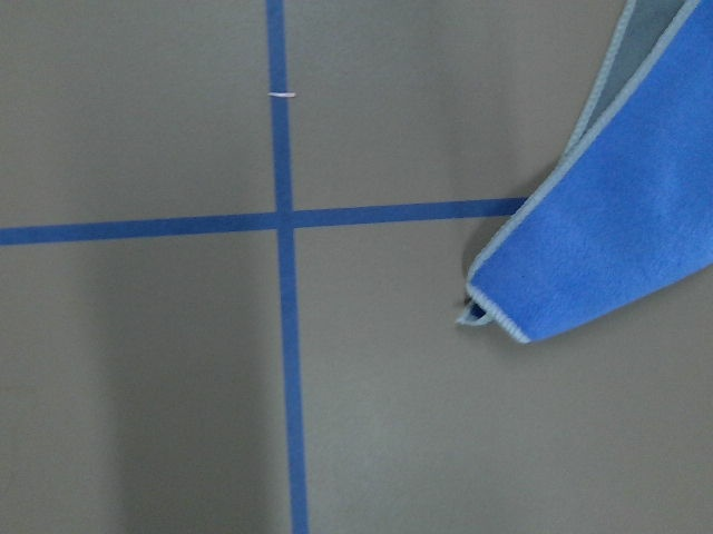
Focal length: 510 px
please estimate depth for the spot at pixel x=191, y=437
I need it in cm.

30.9 centimeters.

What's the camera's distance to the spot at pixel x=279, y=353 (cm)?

I'd say 30.7 centimeters.

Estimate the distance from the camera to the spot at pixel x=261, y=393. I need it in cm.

The spot at pixel x=261, y=393 sits about 30.8 centimeters away.

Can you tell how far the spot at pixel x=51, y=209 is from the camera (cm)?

Looks like 30.0 centimeters.

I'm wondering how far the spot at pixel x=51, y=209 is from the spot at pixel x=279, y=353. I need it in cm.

15.7 centimeters

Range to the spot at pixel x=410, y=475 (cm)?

The depth is 31.2 centimeters.

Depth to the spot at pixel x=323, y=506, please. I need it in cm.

31.2 centimeters.

